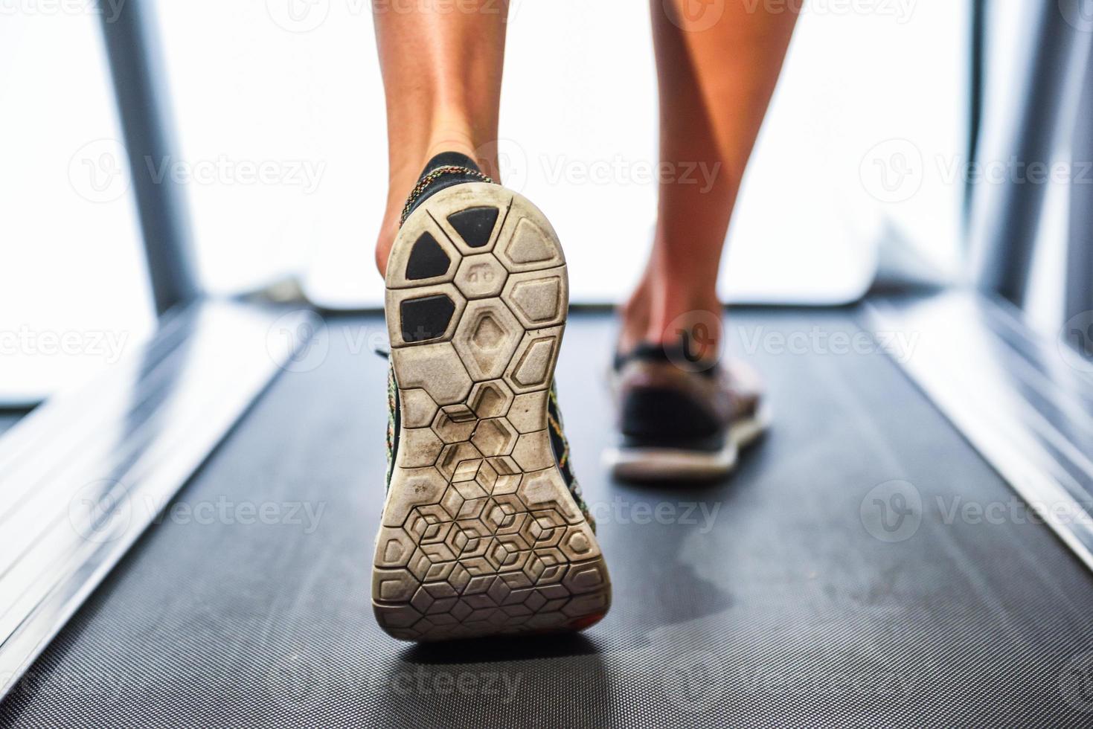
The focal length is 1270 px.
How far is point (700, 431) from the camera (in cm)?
88.7
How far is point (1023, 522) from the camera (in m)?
0.829
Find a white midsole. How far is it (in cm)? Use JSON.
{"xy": [689, 457], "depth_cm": 88.7}
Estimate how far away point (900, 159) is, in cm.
128.2
